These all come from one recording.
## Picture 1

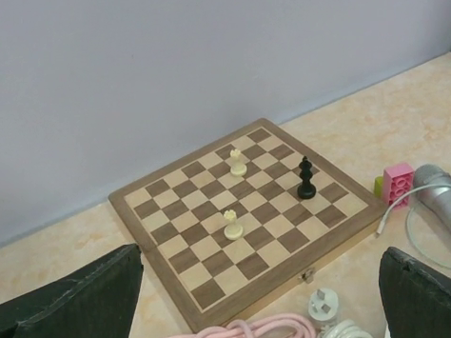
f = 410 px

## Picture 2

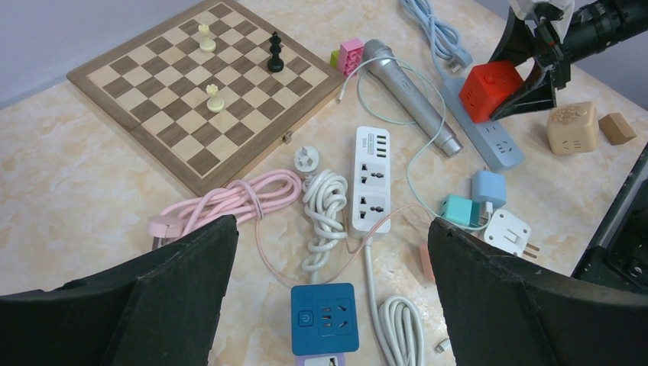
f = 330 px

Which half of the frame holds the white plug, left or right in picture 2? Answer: right
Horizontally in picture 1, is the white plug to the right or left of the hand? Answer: right
